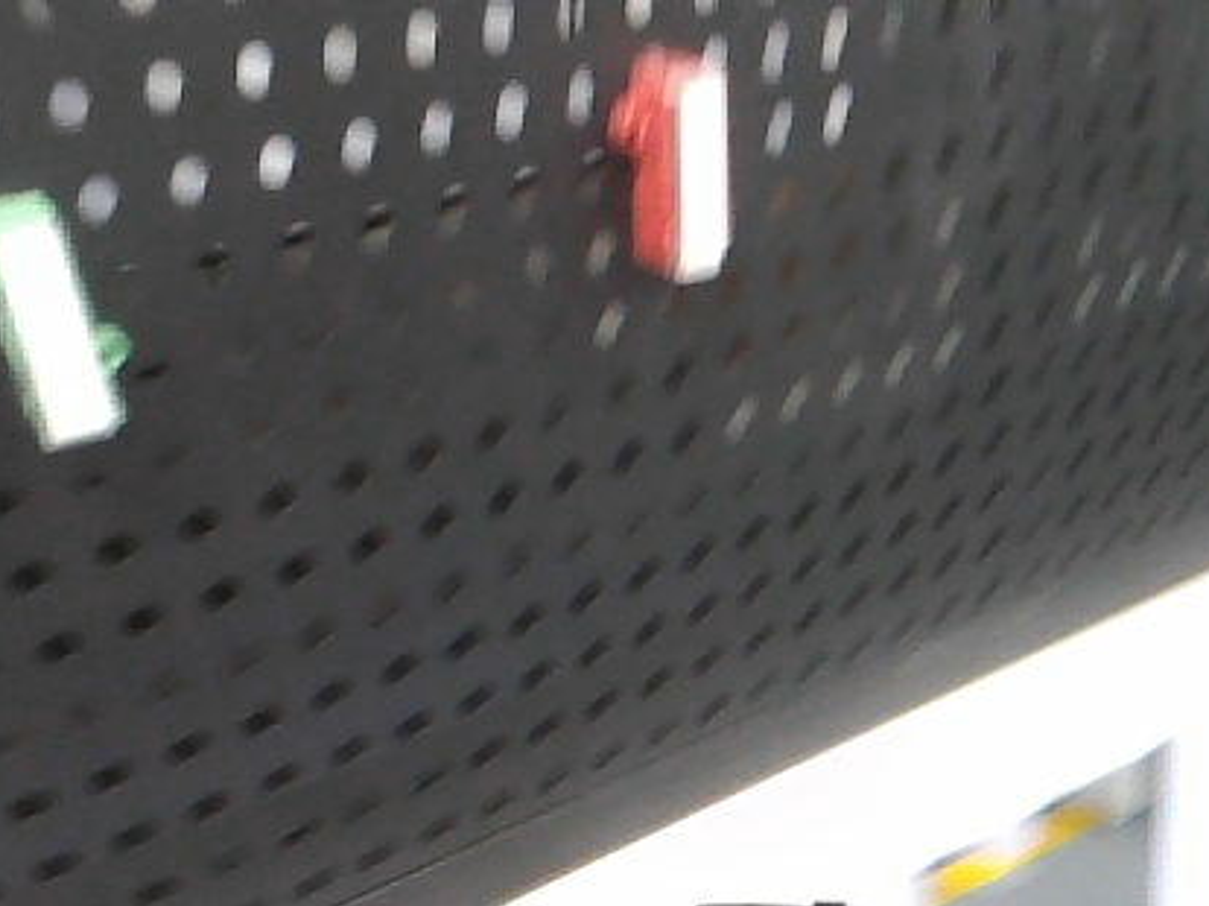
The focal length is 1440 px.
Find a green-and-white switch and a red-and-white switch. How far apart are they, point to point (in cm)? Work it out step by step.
Green-and-white switch: pixel (18, 264), depth ≈ 23.3 cm
Red-and-white switch: pixel (673, 109), depth ≈ 28.3 cm
Gap across the image ≈ 11.4 cm
Depth gap = 28.3 - 23.3 = 5.0 cm
Straight-line distance = sqrt(gap across the image^2 + depth gap^2) = sqrt(11.4^2 + 5.0^2) = 12.4 cm
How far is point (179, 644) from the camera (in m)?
0.288
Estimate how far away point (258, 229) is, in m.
0.264
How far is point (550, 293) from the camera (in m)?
0.300
